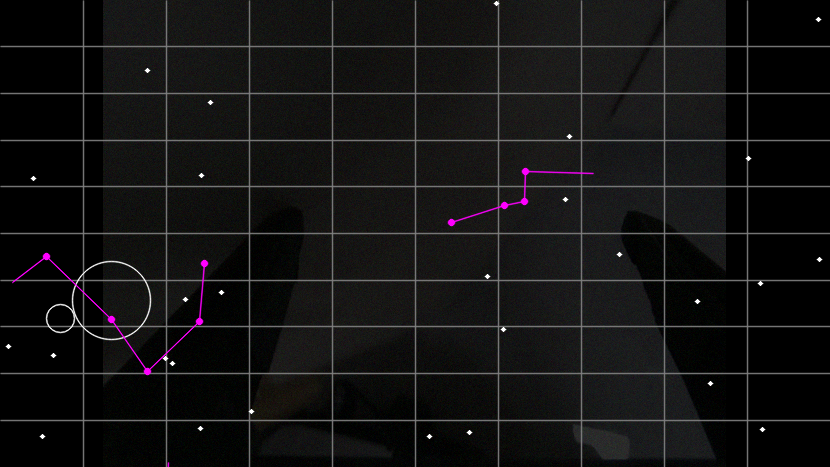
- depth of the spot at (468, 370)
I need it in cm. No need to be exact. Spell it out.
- seventy-one centimetres
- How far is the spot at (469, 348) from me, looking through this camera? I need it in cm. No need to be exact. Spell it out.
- seventy-one centimetres
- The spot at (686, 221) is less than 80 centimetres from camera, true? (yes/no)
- yes
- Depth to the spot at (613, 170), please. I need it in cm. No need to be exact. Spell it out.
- sixty-nine centimetres
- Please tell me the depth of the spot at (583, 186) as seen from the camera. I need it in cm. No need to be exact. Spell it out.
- seventy centimetres
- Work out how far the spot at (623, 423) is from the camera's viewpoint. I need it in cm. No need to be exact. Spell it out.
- sixty-three centimetres
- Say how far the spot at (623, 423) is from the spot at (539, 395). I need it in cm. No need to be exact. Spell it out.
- thirteen centimetres
